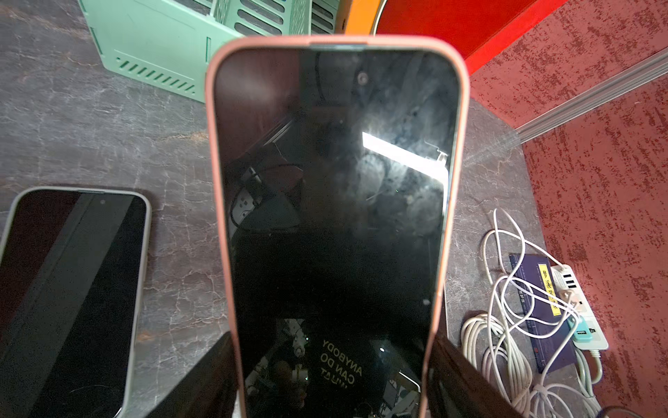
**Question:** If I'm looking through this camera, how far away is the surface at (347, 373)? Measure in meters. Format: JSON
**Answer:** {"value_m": 0.087}

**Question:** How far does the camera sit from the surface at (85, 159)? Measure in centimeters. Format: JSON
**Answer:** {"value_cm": 18.8}

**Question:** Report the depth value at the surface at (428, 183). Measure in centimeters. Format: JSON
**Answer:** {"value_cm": 7.2}

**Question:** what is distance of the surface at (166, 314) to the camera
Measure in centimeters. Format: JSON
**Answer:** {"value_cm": 18.4}

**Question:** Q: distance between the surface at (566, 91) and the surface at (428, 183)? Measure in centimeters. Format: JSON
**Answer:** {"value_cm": 81.3}

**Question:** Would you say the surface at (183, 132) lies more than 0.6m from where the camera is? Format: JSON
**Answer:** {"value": false}

